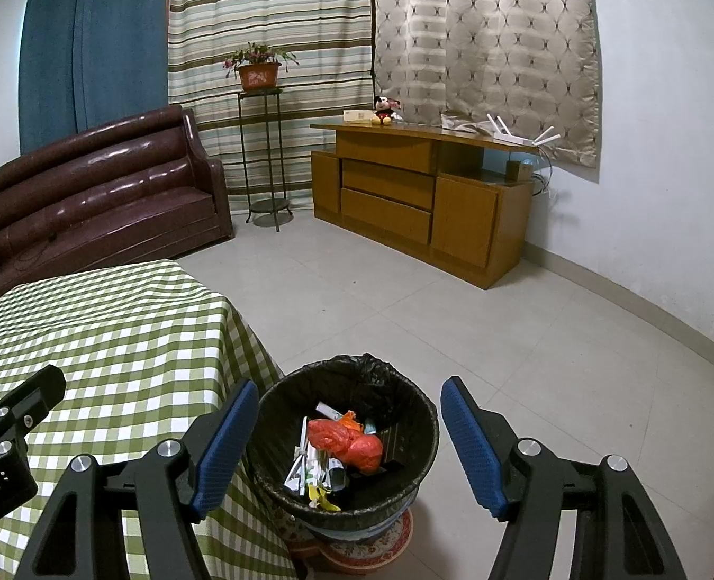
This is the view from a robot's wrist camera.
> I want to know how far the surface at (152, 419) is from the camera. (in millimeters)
Its depth is about 207 mm.
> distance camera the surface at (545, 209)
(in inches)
Depth: 59.4 in.
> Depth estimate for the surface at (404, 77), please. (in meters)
1.803 m or so.
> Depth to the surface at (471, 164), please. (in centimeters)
About 152.5 cm.
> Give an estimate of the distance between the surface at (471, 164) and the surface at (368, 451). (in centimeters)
I'd say 155.6 cm.
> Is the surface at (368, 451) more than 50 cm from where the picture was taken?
No
